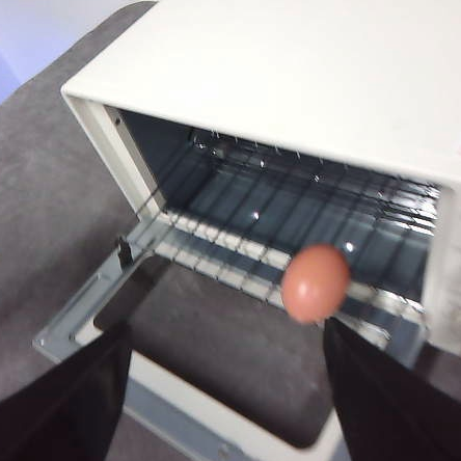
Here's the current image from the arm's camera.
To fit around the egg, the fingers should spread 1.9 inches.
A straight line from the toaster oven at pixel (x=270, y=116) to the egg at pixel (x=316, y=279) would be 4.9 inches long.
